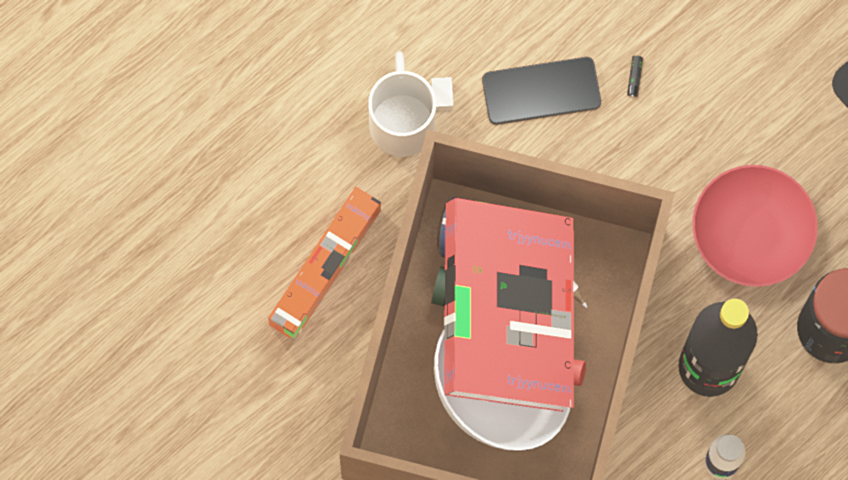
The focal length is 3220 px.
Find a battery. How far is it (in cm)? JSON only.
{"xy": [635, 76], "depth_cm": 396.8}
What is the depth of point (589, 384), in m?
3.887
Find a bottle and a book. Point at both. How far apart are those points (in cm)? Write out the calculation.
Bottle: at (724, 456), depth ≈ 376.8 cm
Book: at (508, 306), depth ≈ 372.3 cm
Difference across the image ≈ 30.9 cm
Depth difference = 376.8 - 372.3 = 4.5 cm
Straight-line distance = √(difference across the image² + depth difference²) = √(30.9² + 4.5²) = 31.2 cm
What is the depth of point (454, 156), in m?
3.825
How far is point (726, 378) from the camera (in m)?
3.783
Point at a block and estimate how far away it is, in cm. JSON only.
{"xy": [443, 93], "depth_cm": 395.5}
